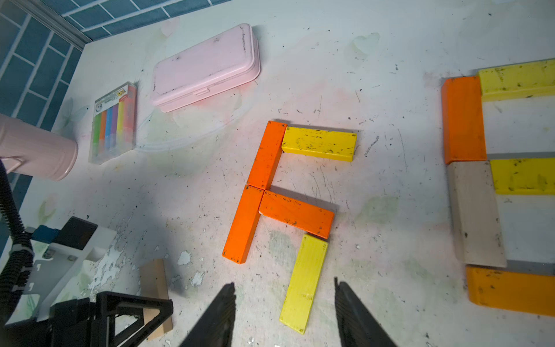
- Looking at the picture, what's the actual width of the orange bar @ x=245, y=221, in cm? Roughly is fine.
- About 3 centimetres, judging by the image.
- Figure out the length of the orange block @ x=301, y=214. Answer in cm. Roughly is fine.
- Around 9 centimetres, longest side.
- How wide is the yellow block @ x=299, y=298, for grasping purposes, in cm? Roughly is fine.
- I'd put it at 3 centimetres.
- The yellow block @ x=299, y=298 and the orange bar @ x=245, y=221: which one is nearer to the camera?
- That would be the yellow block.
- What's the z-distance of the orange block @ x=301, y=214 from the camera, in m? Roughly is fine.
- 0.23 metres or so.
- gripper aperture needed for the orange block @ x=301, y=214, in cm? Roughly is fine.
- Approximately 3 centimetres.
